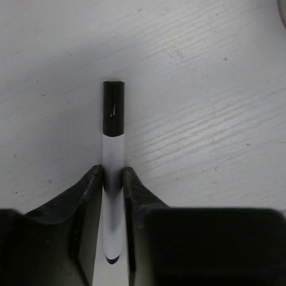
<question>Compute the depth of the black marker seen at (112, 127) in camera coordinates.</question>
<answer>~13.3 cm.</answer>
<question>Compute the depth of the spot at pixel (161, 270) in camera coordinates.</question>
<answer>~3.0 cm.</answer>
<question>Compute the depth of the spot at pixel (216, 29) in camera coordinates.</question>
<answer>~13.0 cm.</answer>
